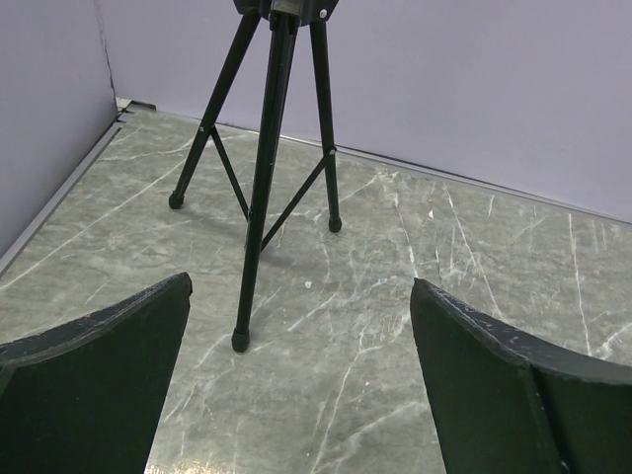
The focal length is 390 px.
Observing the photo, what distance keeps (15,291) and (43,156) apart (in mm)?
195

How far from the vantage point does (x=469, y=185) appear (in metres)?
0.687

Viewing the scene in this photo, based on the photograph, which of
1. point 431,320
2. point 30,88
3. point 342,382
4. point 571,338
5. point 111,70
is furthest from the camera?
point 111,70

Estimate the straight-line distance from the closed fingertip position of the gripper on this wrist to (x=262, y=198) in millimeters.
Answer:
184

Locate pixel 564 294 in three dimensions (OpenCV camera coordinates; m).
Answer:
(0.364, 0.081, 0.559)

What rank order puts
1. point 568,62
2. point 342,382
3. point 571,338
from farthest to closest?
point 568,62 > point 571,338 > point 342,382

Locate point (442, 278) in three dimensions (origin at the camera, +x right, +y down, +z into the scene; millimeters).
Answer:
(176, 54, 530)

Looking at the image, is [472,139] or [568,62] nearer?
[568,62]

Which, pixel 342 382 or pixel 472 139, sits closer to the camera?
pixel 342 382

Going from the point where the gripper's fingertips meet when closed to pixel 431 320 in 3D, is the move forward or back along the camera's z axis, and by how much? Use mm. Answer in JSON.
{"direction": "back", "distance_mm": 27}

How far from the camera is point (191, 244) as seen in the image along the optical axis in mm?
482

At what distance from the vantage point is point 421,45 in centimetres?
56.2

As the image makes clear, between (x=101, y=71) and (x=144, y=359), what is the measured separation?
63.4 cm

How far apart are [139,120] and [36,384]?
0.636 m

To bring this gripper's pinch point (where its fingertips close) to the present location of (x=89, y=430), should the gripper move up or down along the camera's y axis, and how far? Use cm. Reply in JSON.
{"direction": "down", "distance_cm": 2.4}

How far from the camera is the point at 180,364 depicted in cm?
38.6

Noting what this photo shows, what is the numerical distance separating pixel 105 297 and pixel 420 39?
21.15 inches

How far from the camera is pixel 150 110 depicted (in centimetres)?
65.5

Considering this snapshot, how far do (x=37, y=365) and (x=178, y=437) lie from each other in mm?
325

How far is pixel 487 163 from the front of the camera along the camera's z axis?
689 mm

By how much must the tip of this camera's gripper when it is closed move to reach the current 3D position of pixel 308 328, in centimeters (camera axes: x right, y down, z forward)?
(-0.1, 8.3, 29.1)

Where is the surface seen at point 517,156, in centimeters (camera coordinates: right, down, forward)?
(35.6, -14.5, 67.1)

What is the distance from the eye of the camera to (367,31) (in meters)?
0.557

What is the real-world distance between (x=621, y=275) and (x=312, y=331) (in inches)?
20.74

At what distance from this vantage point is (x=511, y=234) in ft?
2.041

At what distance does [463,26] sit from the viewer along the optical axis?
1.757ft

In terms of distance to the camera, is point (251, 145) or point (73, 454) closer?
point (73, 454)
